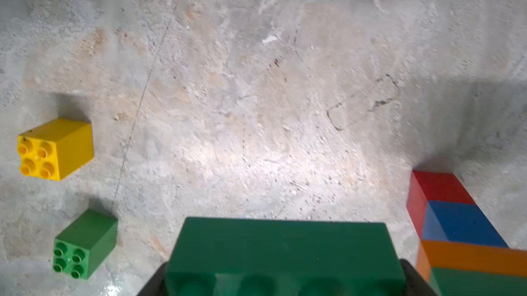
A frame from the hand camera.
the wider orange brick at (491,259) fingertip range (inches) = 5.0
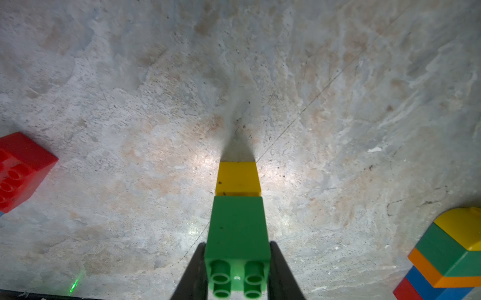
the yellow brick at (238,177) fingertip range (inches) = 1.9
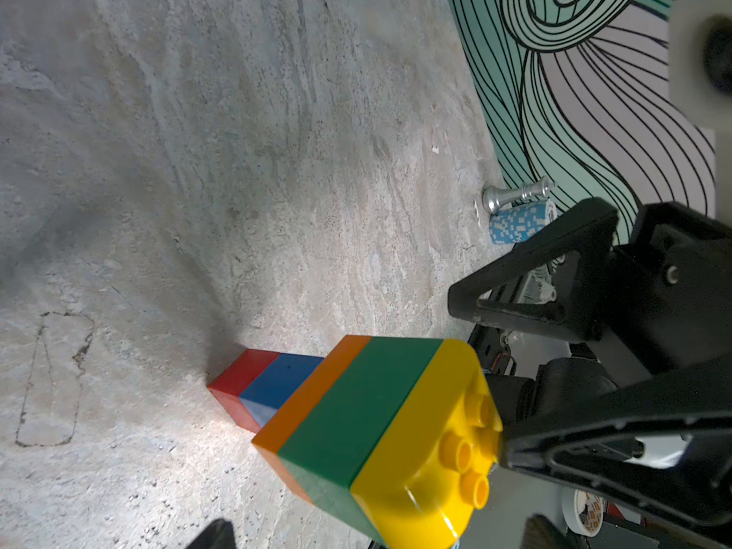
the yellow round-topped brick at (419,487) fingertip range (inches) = 0.6
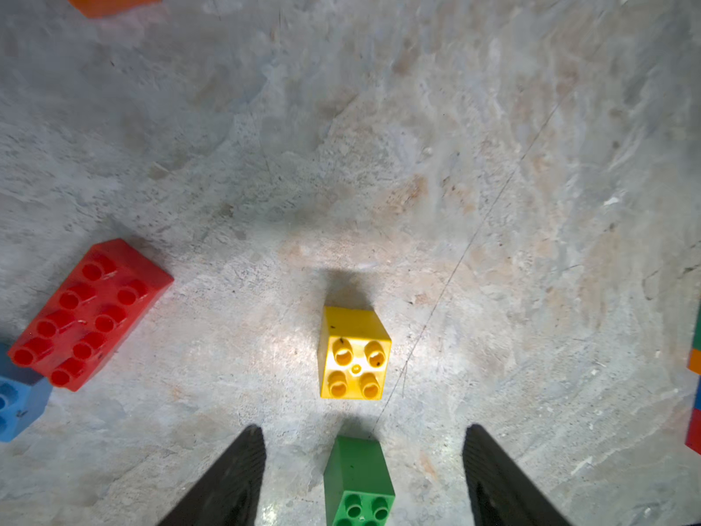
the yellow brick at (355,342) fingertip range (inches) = 2.1
